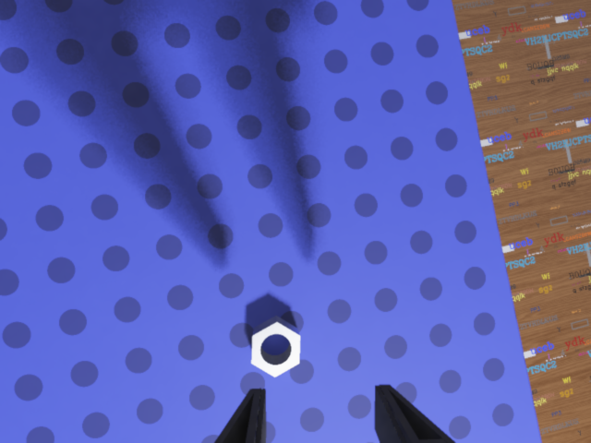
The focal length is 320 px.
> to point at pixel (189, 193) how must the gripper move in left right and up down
Left 5.1 cm / up 6.3 cm.
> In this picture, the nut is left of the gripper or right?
Left.
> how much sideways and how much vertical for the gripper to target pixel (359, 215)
Right 2.3 cm / up 5.3 cm.
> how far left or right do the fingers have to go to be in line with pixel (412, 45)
Right 4.9 cm.
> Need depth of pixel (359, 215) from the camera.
~14.6 cm.
